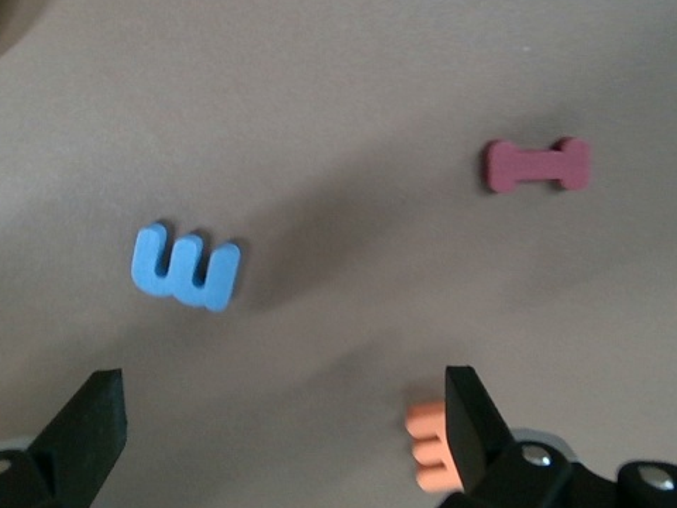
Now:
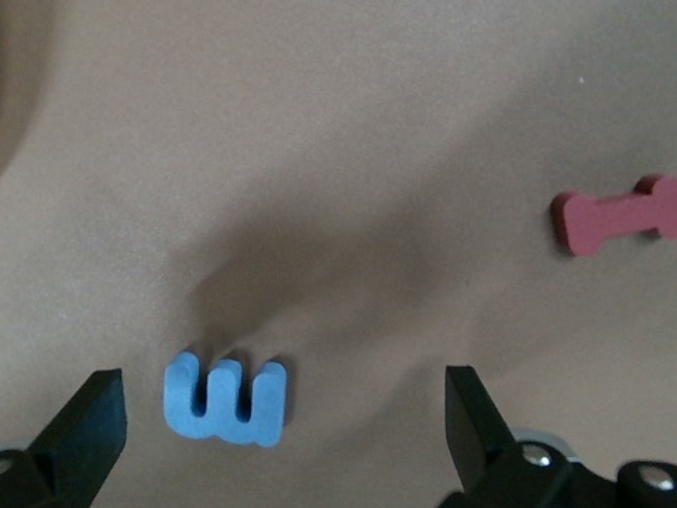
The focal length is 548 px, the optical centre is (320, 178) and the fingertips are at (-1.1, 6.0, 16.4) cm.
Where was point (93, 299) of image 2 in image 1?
[83, 165]
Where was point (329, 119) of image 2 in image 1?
[313, 43]
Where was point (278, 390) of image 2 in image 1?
[231, 266]
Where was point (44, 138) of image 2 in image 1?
[62, 15]
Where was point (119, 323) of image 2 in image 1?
[103, 190]
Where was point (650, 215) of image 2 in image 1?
[558, 168]
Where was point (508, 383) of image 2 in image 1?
[422, 289]
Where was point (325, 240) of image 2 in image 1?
[293, 146]
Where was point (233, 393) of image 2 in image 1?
[193, 263]
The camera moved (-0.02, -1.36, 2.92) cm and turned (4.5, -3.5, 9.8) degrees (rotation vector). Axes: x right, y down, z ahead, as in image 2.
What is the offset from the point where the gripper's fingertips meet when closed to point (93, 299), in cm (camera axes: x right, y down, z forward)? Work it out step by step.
In image 1: (83, 165)
Lens distortion: small
Without the rotation = (83, 165) rotated by (-4.5, 3.5, -9.8) degrees = (126, 245)
Shift in y = 245 - 299 = -54 px
Pixels from centre = 245 - 178 = 67 px
Depth = (focal length * move down - pixels from centre * move ahead) / shift = (548 * (-1.36) - 67 * 2.92) / (-54) = (-745.28 - 195.64) / (-54) = -940.92 / (-54) = 17.4 cm
Right of the camera = (x - centre x) * depth / focal length = (93 - 320) * 17.4 / 548 = -7.2 cm
Down from the camera = (y - centre y) * depth / focal length = (299 - 178) * 17.4 / 548 = 3.8 cm
Offset = (right, down, depth) - fingertips = (-7.2, 3.8, 17.4) - (-1.1, 6.0, 16.4) = (-6.1, -2.2, 1.0) cm
If I closed now, would that point be between the fingertips? no
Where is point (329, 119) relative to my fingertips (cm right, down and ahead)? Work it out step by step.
In image 1: (313, 43)
Lens distortion: small
Without the rotation = (313, 43) rotated by (-4.5, 3.5, -9.8) degrees = (327, 88)
Shift in y = 88 - 119 = -31 px
Pixels from centre = 88 - 178 = -90 px
Depth = (focal length * move down - pixels from centre * move ahead) / shift = (548 * (-1.36) - (-90) * 2.92) / (-31) = (-745.28 - (-262.8)) / (-31) = -482.48 / (-31) = 15.6 cm
Right of the camera = (x - centre x) * depth / focal length = (329 - 320) * 15.6 / 548 = 0.3 cm
Down from the camera = (y - centre y) * depth / focal length = (119 - 178) * 15.6 / 548 = -1.7 cm
Offset = (right, down, depth) - fingertips = (0.3, -1.7, 15.6) - (-1.1, 6.0, 16.4) = (1.4, -7.7, -0.8) cm
If I closed now, would that point be between the fingertips? no
